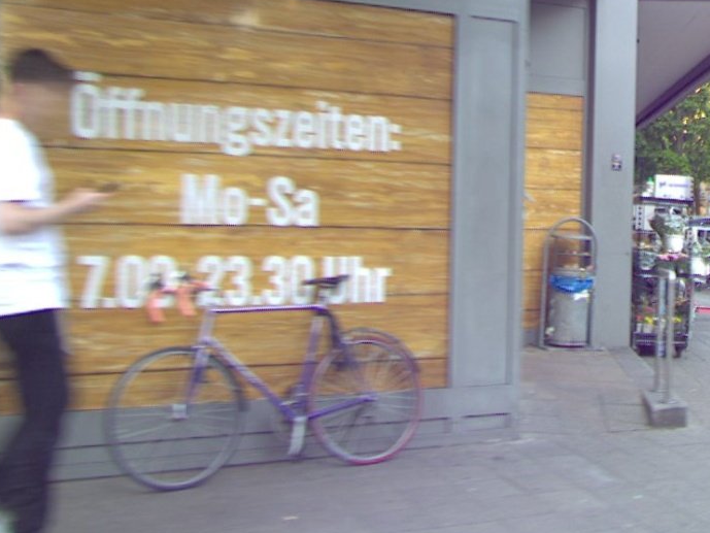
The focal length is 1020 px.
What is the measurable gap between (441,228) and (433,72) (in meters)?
0.88

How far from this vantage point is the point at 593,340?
30.5ft

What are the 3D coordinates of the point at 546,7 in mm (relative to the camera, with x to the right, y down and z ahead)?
(1798, -2337, 9391)

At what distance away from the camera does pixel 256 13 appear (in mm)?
5706

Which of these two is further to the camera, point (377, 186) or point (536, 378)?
point (536, 378)

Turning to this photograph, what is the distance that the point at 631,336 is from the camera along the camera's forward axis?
968 centimetres

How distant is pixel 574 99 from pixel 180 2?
494 centimetres

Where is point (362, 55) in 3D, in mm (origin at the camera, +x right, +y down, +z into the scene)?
(57, -1153, 5865)

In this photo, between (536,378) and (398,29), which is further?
(536,378)

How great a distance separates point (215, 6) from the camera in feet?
18.5

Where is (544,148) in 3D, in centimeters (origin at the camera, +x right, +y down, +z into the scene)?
(180, -107, 951)

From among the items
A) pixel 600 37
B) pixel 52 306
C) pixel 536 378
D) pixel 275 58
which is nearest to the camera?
pixel 52 306

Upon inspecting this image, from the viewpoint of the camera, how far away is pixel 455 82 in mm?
6005

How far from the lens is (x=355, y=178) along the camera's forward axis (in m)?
5.91

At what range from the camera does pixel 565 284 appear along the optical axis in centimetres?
916

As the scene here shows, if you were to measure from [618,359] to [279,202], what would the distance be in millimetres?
3889

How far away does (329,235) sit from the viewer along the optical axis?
5.88 m

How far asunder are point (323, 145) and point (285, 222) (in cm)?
46

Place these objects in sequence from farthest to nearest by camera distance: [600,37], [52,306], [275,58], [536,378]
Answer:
1. [600,37]
2. [536,378]
3. [275,58]
4. [52,306]

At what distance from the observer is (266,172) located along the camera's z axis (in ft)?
18.9

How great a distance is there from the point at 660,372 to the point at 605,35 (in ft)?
10.7

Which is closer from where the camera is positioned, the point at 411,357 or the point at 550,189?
the point at 411,357

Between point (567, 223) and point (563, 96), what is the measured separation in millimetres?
1170
